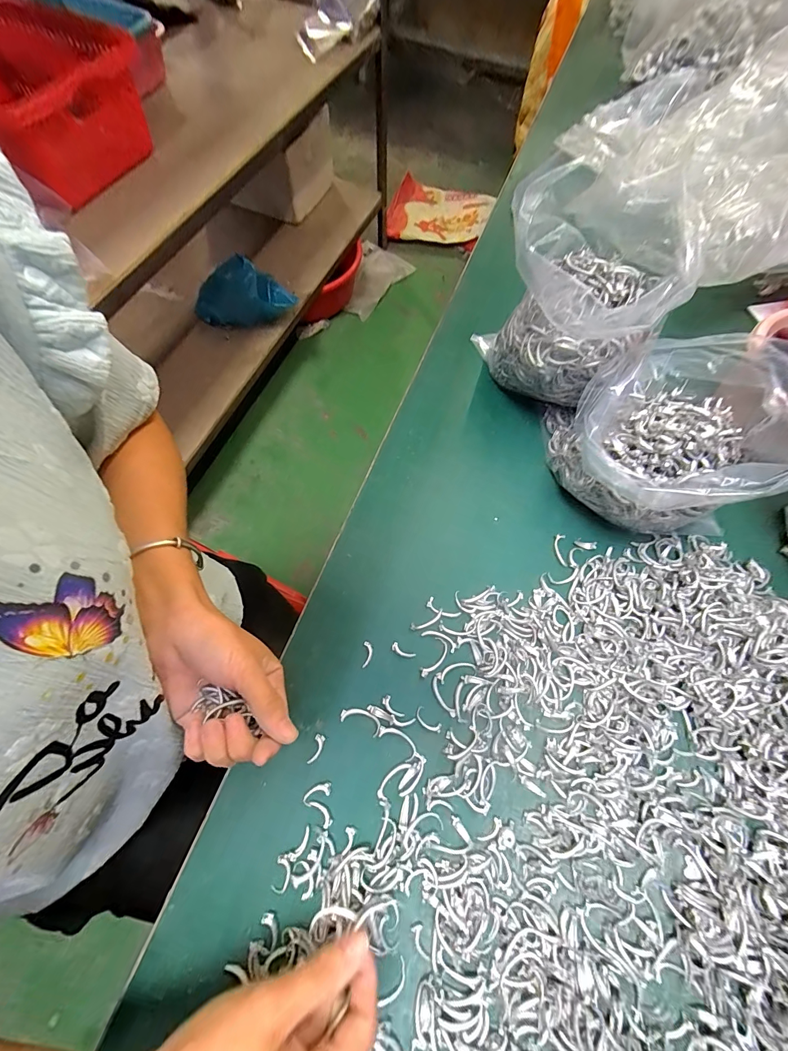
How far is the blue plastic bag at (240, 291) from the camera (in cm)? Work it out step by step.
Edge pixels: (210, 273), (275, 321)
True size ≈ 21.9 cm
Size in pixels = √((275 − 210)² + (321 − 273)²) = 81 px
Focal length ≈ 380 px
Distance from the camera = focal length × true size / size in pixels = 380 × 21.9 / 81 = 102.7 cm
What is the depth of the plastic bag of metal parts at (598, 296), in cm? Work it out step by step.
Edge pixels: (589, 166), (521, 396)
True size ≈ 21.5 cm
Size in pixels = √((589 − 521)² + (396 − 166)²) = 240 px
Distance from the camera = focal length × true size / size in pixels = 380 × 21.5 / 240 = 34.0 cm
